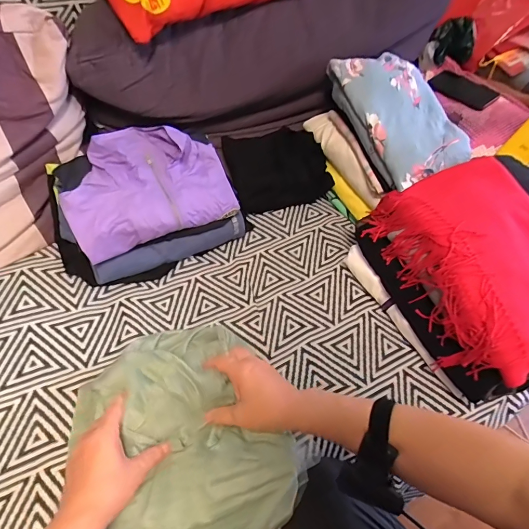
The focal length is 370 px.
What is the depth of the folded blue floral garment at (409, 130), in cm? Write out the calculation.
Endpoints: (332, 58), (410, 186)
True size: about 29.2 cm
Size in the image = sqrt((410 - 332)^2 + (186 - 58)^2) = 150 px
Distance = focal length * true size / size in the image = 370 * 29.2 / 150 = 72.0 cm
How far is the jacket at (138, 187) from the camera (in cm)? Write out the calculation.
Endpoints: (63, 213), (219, 158)
True size: about 30.5 cm
Size in the image = sqrt((219 - 63)^2 + (213 - 158)^2) = 165 px
Distance = focal length * true size / size in the image = 370 * 30.5 / 165 = 68.4 cm
